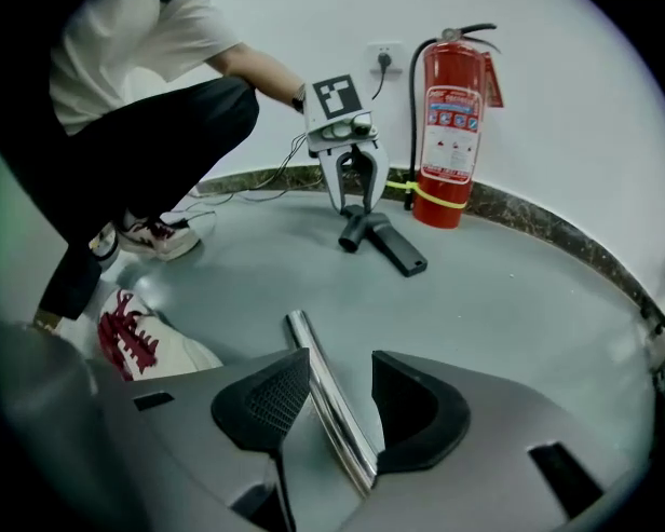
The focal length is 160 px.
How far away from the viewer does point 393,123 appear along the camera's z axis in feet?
1.15

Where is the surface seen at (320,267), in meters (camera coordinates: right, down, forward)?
(-0.022, 0.002, 0.283)

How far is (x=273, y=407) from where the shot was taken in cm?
5.8

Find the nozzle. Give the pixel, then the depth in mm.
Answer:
(387, 241), 286 mm

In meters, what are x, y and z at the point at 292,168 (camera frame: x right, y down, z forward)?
(-0.151, -0.361, 0.548)

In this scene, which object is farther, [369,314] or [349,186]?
[349,186]

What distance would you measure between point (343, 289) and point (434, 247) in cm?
21.7

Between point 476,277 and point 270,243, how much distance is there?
420mm

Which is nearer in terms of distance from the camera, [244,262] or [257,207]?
[244,262]

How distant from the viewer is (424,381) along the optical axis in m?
0.06

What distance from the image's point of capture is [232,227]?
1.407 feet

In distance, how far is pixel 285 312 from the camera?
22.1 cm

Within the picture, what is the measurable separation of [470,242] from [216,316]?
53.0 cm

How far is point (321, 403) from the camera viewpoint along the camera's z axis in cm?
13.3

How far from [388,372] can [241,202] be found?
2.345 ft

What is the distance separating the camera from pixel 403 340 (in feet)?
0.58

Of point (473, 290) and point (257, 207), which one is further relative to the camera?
point (257, 207)

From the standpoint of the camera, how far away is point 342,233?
0.30m

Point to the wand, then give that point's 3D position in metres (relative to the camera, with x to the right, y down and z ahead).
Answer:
(328,400), at (-0.005, 0.134, 0.133)
